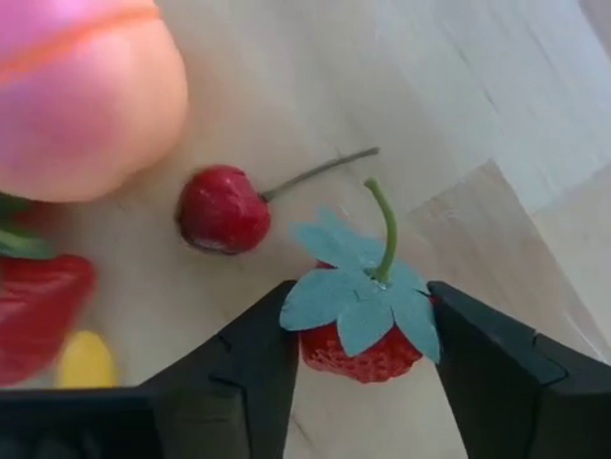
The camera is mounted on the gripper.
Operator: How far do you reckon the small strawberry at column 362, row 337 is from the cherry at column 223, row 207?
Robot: roughly 0.046 m
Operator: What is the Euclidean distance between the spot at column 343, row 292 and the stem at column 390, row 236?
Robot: Around 0.022 m, point to point.
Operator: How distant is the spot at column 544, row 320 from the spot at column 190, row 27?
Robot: I get 0.131 m.
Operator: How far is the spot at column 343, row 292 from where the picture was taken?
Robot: I'd say 0.099 m.
